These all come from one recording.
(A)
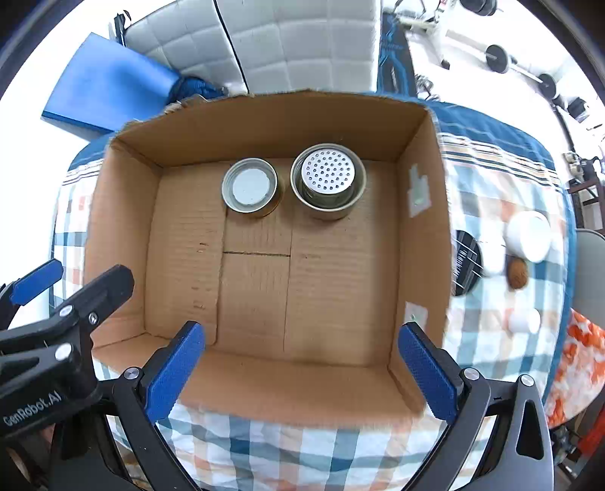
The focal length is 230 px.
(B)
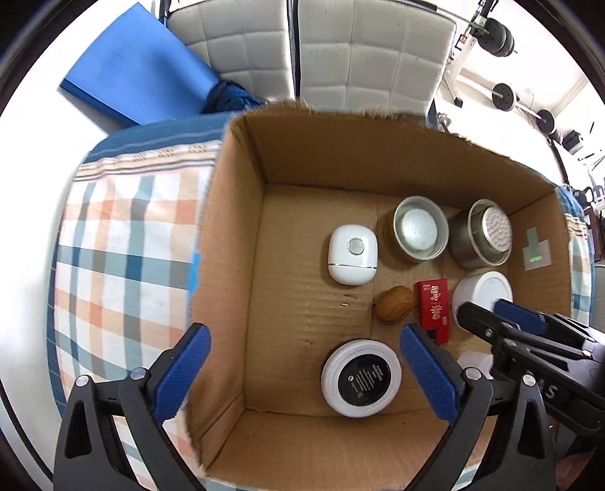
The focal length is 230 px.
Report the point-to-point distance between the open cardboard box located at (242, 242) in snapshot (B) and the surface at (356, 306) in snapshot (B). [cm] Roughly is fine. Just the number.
12
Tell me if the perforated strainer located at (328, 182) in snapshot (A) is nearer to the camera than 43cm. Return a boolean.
true
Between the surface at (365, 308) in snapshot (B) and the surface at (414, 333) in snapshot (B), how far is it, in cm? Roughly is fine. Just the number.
12
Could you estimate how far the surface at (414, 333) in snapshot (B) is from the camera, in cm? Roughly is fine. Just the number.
9
